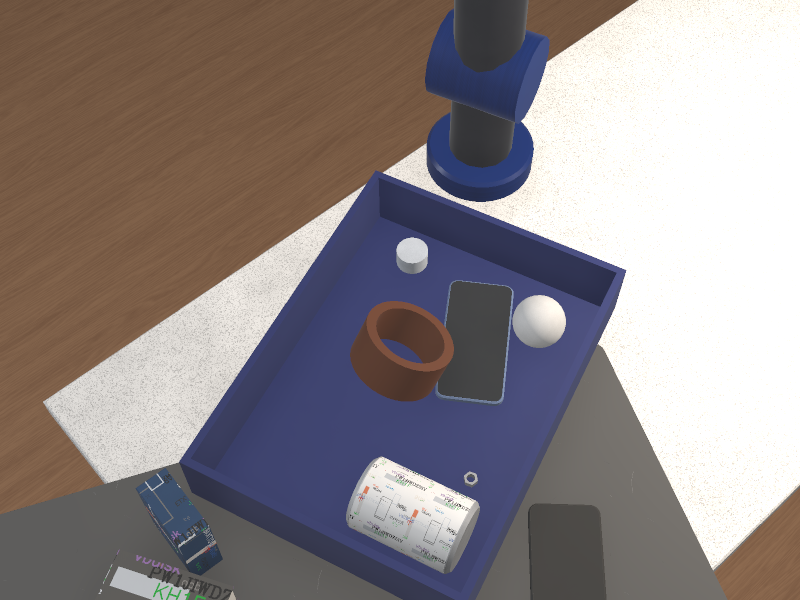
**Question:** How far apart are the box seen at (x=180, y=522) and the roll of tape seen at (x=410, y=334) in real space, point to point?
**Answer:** 32.2 cm

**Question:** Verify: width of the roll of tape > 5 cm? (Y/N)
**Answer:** Y

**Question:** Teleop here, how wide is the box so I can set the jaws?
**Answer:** 3.8 cm

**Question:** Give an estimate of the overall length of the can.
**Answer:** 11.5 cm

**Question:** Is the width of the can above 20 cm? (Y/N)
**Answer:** N

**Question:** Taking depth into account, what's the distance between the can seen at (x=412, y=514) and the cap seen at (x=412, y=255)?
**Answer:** 33.1 cm

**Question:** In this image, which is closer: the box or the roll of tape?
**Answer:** the box

